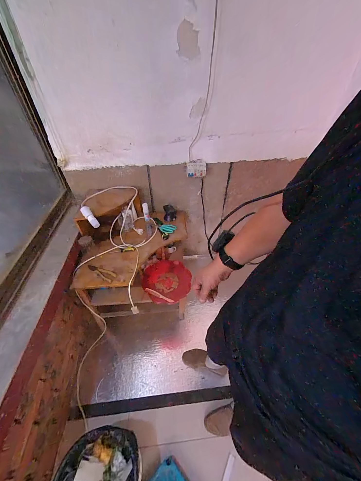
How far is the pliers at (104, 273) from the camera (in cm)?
92.9
